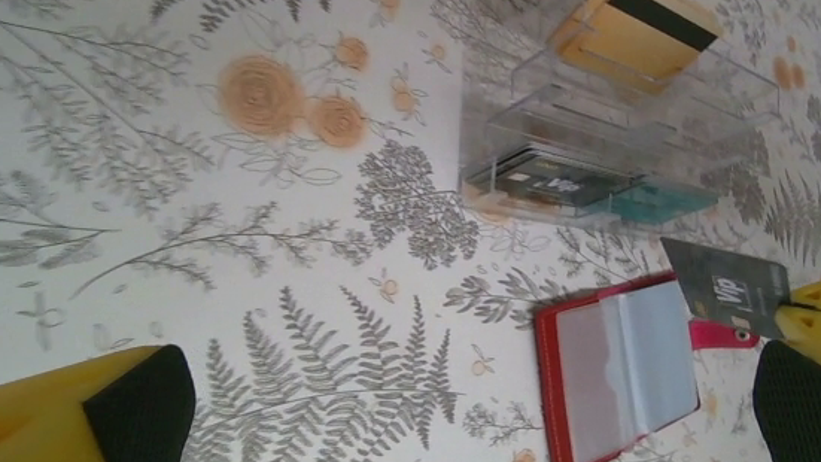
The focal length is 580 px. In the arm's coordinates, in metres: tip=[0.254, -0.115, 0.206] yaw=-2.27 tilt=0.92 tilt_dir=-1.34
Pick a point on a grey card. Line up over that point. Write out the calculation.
Grey card: at (724, 279)
Going straight down, the gripper lands at: (188, 330)
Gap right in the picture ≈ 0.206 m
Gap up in the picture ≈ 0.019 m
Picture right, in the arm's axes = (cos(yaw), sin(yaw)) = (cos(-2.27), sin(-2.27)) = (-0.644, -0.765)
Picture up, in the arm's axes = (-sin(yaw), cos(yaw)) = (0.765, -0.644)
Move = gap right · picture right + gap up · picture up = 0.206 · (-0.644, -0.765) + 0.019 · (0.765, -0.644) = (-0.118, -0.170) m
Goal = tip + move = (0.254, -0.115) + (-0.118, -0.170) = (0.136, -0.285) m
Distance to move = √((-0.118)² + (-0.170)²) = 0.207 m
Lined up to begin with (within 0.02 m)? 0.207 ≥ 0.02, so no
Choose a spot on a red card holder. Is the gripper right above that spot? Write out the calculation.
Red card holder: at (620, 388)
Going straight down, the gripper lands at: (188, 330)
Gap right in the picture ≈ 0.268 m
Gap up in the picture ≈ -0.047 m
Picture right, in the arm's axes = (cos(yaw), sin(yaw)) = (cos(-2.27), sin(-2.27)) = (-0.644, -0.765)
Picture up, in the arm's axes = (-sin(yaw), cos(yaw)) = (0.765, -0.644)
Move = gap right · picture right + gap up · picture up = 0.268 · (-0.644, -0.765) + (-0.047) · (0.765, -0.644) = (-0.209, -0.175) m
Goal = tip + move = (0.254, -0.115) + (-0.209, -0.175) = (0.045, -0.290) m
Distance to move = √((-0.209)² + (-0.175)²) = 0.273 m
Lined up (within 0.02 m)? 0.273 ≥ 0.02, so no
